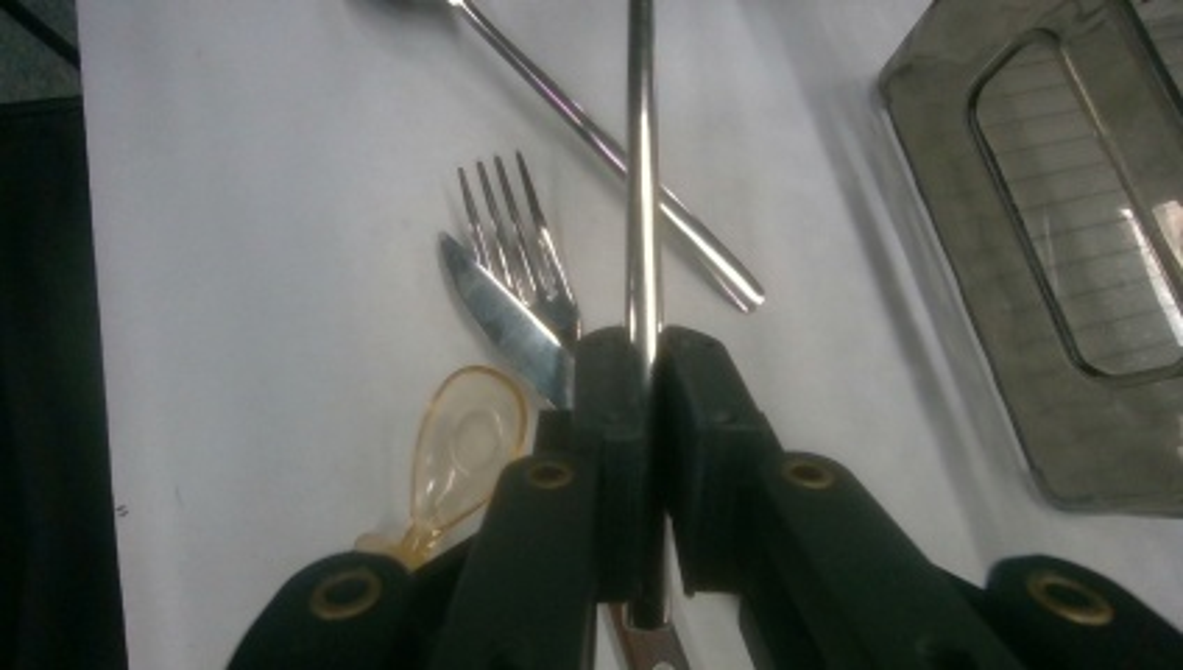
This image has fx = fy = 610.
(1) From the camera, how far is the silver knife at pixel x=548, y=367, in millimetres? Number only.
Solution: 168
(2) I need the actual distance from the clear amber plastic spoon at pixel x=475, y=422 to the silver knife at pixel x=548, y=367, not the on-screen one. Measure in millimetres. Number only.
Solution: 25
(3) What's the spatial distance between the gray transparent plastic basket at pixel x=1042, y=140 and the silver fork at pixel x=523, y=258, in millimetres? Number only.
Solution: 137
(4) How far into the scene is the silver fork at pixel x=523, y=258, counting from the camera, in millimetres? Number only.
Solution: 182
